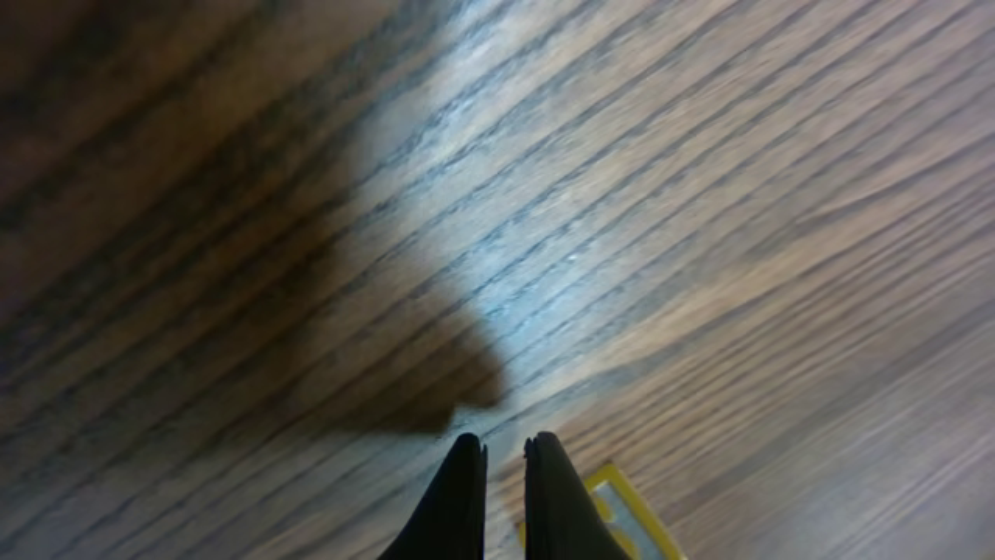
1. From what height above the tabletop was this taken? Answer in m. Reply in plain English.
It's 0.073 m up.
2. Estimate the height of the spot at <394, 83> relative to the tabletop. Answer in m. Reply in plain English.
It's 0.000 m up.
